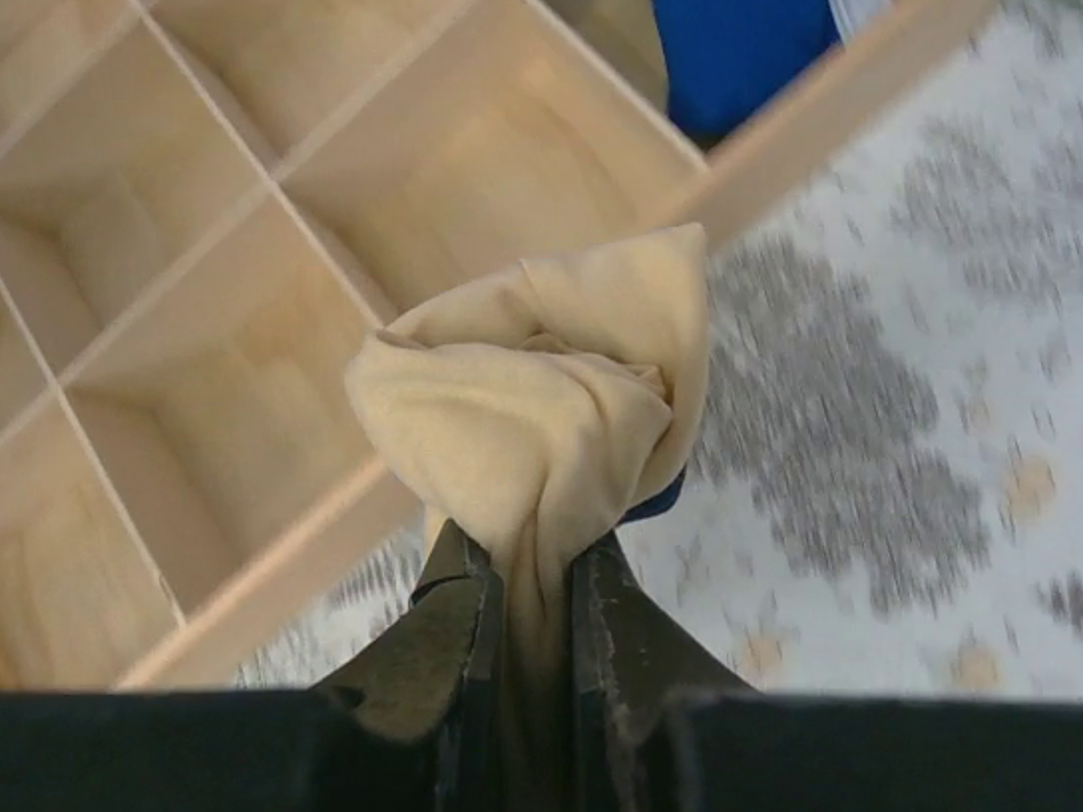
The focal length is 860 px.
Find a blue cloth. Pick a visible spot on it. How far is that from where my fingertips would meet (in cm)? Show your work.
Where the fingertips would meet: at (539, 534), depth ≈ 14.9 cm
Blue cloth: at (743, 14), depth ≈ 26.0 cm
Forward = object depth - fingertip depth = 26.0 - 14.9 = 11.1 cm
Right of the fingertips ≈ 6.1 cm
Down from the fingertips ≈ -14.4 cm
Straight-line distance = sqrt(forward^2 + right^2 + down^2) = sqrt(11.1^2 + 6.1^2 + (-14.4)^2) = 19.2 cm
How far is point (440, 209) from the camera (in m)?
0.330
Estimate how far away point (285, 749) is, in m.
0.033
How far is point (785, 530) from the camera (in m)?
0.275
